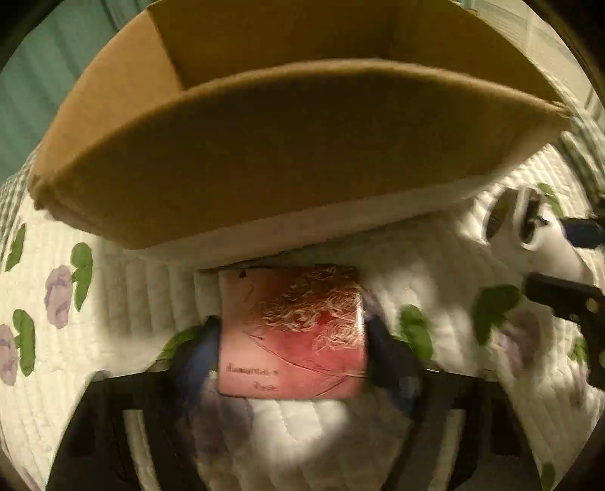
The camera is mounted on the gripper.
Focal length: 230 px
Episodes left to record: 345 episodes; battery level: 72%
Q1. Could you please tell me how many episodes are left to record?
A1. There are 345 episodes left to record.

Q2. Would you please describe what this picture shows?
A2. A gripper's two dark fingers are on either side of a flat pink and red square item, in front of an open cardboard box on a white quilt with a floral pattern.

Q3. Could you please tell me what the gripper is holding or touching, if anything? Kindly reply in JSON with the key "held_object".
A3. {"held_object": "flat, square pink and red item with a raised floral design"}

Q4. So which is further, the pink tin located at (293, 332) or point (454, 380)?
A4. the pink tin located at (293, 332)

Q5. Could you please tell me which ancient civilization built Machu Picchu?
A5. Machu Picchu was built by the Inca civilization.

Q6. Next: depth of point (430, 306) minus depth of point (394, 385).
A6. 34 millimeters

Q7. Looking at this photo, what's the depth of point (121, 326)?
A7. 98 millimeters

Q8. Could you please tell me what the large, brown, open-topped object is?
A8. It is an open cardboard box.

Q9. Find the distance between point (206, 283) and the camera.
A9. 111 millimeters

